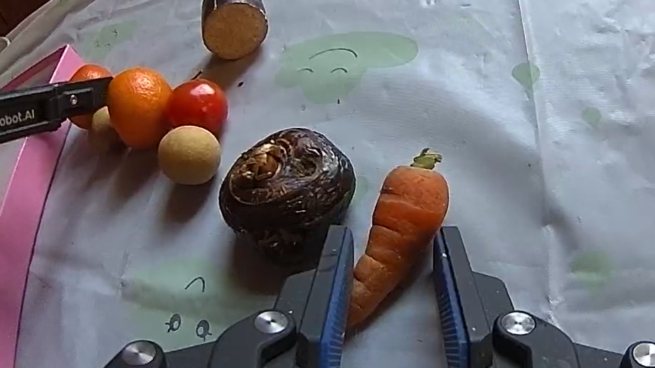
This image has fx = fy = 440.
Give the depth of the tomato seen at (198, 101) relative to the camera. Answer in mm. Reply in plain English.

Its depth is about 182 millimeters.

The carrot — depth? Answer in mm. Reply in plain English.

Looks like 123 millimeters.

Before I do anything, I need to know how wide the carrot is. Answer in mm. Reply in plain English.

Approximately 17 millimeters.

